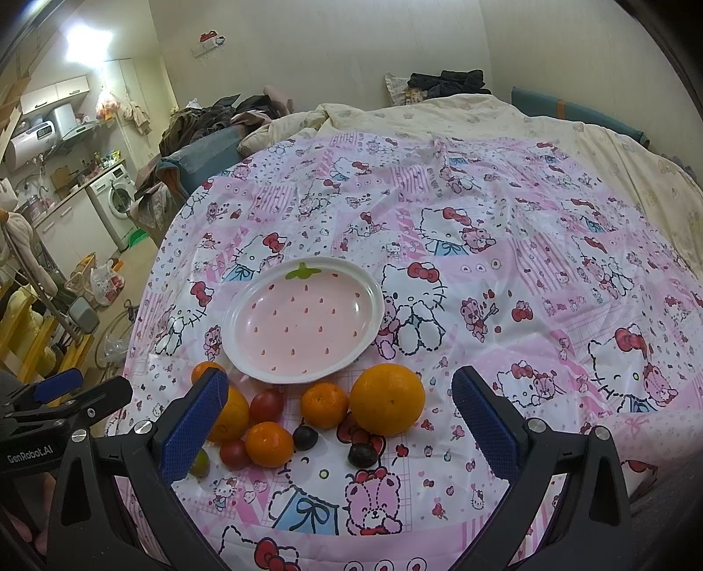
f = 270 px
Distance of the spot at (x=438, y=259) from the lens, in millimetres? 349 mm
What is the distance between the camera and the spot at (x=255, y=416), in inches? 9.2 in
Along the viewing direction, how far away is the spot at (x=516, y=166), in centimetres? 51.8 cm
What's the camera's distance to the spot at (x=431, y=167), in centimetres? 54.3 cm
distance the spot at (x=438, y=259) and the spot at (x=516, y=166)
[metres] 0.440 m
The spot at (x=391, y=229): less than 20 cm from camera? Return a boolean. false
